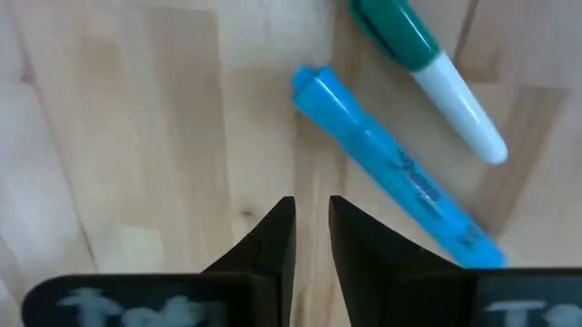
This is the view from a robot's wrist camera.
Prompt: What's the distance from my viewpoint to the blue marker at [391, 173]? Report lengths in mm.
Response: It's roughly 110 mm from the lens.

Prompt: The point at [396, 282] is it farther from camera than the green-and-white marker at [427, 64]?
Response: no

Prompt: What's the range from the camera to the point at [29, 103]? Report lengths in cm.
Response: Close to 13.5 cm.

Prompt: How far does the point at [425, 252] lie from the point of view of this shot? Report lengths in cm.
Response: The depth is 6.7 cm.

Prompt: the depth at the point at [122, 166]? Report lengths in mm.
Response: Somewhere near 145 mm.

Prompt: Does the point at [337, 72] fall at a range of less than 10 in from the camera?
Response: yes

